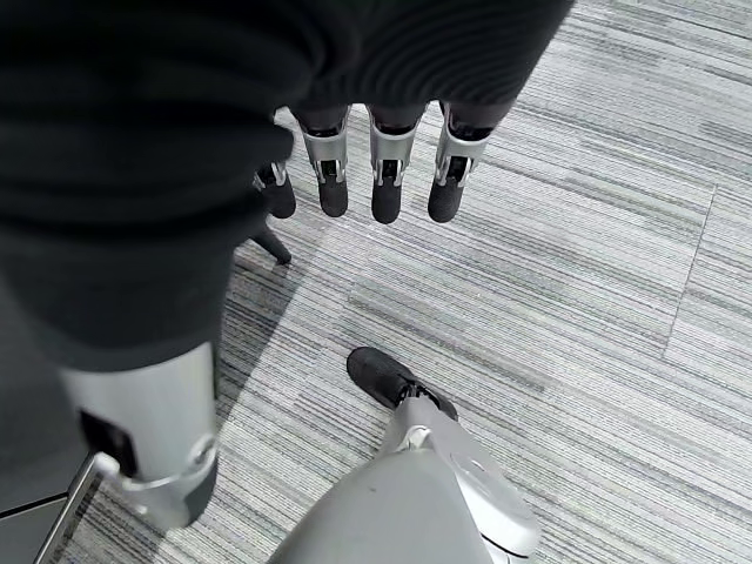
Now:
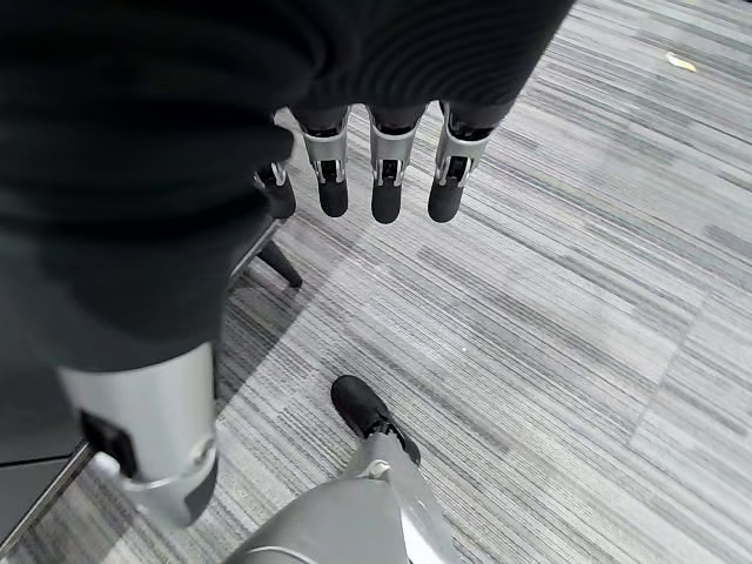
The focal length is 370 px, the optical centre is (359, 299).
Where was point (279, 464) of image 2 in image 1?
[305, 454]
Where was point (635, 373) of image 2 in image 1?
[658, 285]
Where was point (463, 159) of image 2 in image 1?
on the gripper
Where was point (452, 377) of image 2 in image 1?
[472, 326]
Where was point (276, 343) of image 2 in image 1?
[276, 328]
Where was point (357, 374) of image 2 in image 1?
[371, 343]
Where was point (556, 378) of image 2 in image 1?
[579, 306]
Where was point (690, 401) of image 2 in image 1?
[717, 303]
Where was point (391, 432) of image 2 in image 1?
[422, 395]
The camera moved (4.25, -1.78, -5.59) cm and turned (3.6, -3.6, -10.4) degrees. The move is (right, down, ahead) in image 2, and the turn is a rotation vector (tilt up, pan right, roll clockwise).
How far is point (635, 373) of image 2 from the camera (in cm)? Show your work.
In image 1: (658, 285)
Lens distortion: small
Without the rotation = (658, 285) rotated by (-3.6, 3.6, 10.4) degrees = (695, 368)
Shift in x = 695 − 635 = 60 px
Pixels from centre = 695 − 359 = 336 px
Depth = (focal length × move right − pixels from centre × move ahead) / shift = (370 × 4.25 − 336 × (-5.59)) / 60 = (1572.5 − (-1878.24)) / 60 = 3450.74 / 60 = 57.5 cm
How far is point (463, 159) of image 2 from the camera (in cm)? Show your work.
In image 1: it moves with the camera, so can't triangulate
Depth ≈ 13.5 cm
